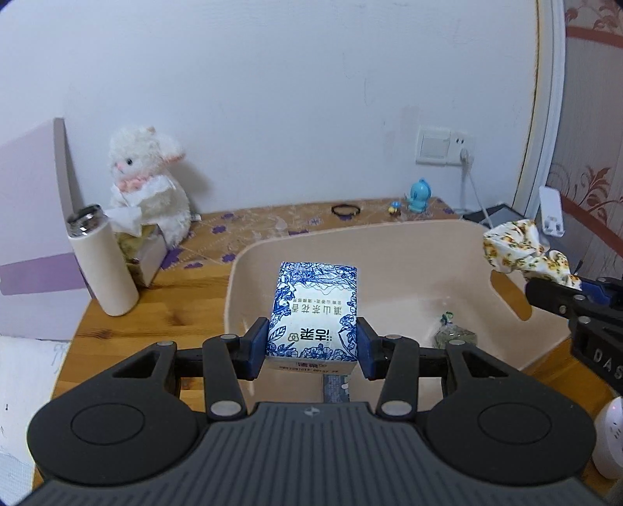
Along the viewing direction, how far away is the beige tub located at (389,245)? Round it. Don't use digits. thirty-three centimetres
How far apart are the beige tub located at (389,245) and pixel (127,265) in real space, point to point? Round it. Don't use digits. thirty-eight centimetres
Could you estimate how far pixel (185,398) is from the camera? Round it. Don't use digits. twenty-six centimetres
